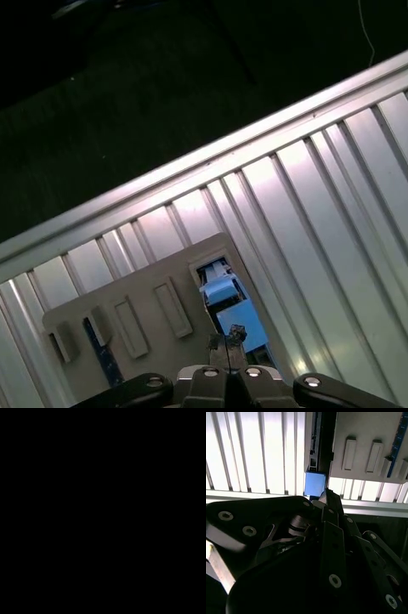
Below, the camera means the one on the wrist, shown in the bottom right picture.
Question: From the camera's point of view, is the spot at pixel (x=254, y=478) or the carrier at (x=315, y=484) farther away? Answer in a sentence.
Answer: Checking the carrier at (x=315, y=484) against the spot at pixel (x=254, y=478), the farther from the camera turns out to be the spot at pixel (x=254, y=478).

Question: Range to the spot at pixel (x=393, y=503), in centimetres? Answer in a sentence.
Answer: Along the camera's viewing axis, the spot at pixel (x=393, y=503) is 35.6 centimetres out.

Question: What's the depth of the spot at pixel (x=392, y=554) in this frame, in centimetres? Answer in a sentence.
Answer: The range from the camera to the spot at pixel (x=392, y=554) is 10.9 centimetres.

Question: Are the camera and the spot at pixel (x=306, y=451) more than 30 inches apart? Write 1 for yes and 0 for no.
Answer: 0

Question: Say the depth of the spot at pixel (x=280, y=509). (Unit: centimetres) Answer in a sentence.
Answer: The camera is separated from the spot at pixel (x=280, y=509) by 10.3 centimetres.

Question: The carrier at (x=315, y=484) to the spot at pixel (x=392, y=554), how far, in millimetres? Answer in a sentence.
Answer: The actual distance between the carrier at (x=315, y=484) and the spot at pixel (x=392, y=554) is close to 102 millimetres.

